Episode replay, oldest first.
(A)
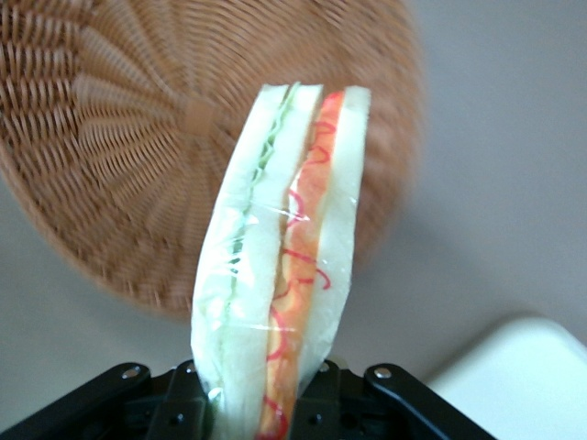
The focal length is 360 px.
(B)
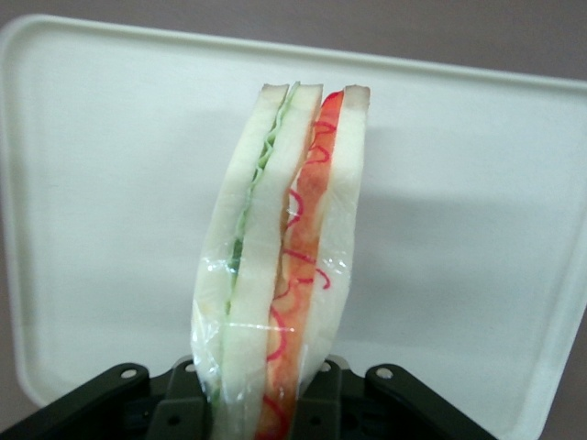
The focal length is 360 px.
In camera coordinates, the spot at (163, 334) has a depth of 25.6 cm.
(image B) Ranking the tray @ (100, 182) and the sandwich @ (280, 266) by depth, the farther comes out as the tray.
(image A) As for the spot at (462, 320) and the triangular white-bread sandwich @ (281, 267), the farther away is the spot at (462, 320).
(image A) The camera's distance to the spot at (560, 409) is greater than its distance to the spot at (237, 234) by 18.8 cm.
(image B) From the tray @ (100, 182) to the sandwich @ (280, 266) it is 17.8 cm.
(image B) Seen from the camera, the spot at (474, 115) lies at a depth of 21.4 cm.
